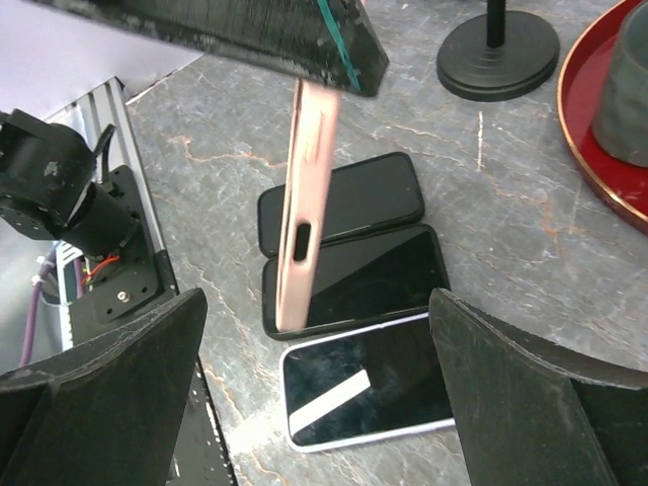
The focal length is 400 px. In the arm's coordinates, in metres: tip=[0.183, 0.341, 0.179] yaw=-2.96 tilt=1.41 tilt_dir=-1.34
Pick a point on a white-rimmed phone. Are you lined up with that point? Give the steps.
White-rimmed phone: at (366, 385)
Going straight down, the gripper lands at: (382, 381)
Offset right in the image: about -0.012 m
Offset up in the image: about -0.001 m
Image right, in the arm's axes = (cos(yaw), sin(yaw)) = (cos(-2.96), sin(-2.96)) = (-0.984, -0.181)
Image up, in the arm's axes = (-sin(yaw), cos(yaw)) = (0.181, -0.984)
Move = offset right * image right + offset up * image up = -0.012 * (-0.984, -0.181) + (-0.001) * (0.181, -0.984) = (0.012, 0.003) m
Target = tip + move = (0.183, 0.341) + (0.012, 0.003) = (0.195, 0.344) m
Distance to move = sqrt(0.012^2 + 0.003^2) = 0.012 m
Lined up (within 0.02 m)? 0.012 < 0.02, so yes
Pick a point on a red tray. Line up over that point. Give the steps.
Red tray: at (620, 182)
Going straight down, the gripper lands at: (382, 381)
Offset right in the image: about 0.192 m
Offset up in the image: about 0.131 m
Image right, in the arm's axes = (cos(yaw), sin(yaw)) = (cos(-2.96), sin(-2.96)) = (-0.984, -0.181)
Image up, in the arm's axes = (-sin(yaw), cos(yaw)) = (0.181, -0.984)
Move = offset right * image right + offset up * image up = 0.192 * (-0.984, -0.181) + 0.131 * (0.181, -0.984) = (-0.165, -0.164) m
Target = tip + move = (0.183, 0.341) + (-0.165, -0.164) = (0.018, 0.177) m
Distance to move = sqrt((-0.165)^2 + (-0.164)^2) = 0.233 m
Lined up before moving (within 0.02 m)? 0.233 >= 0.02, so no
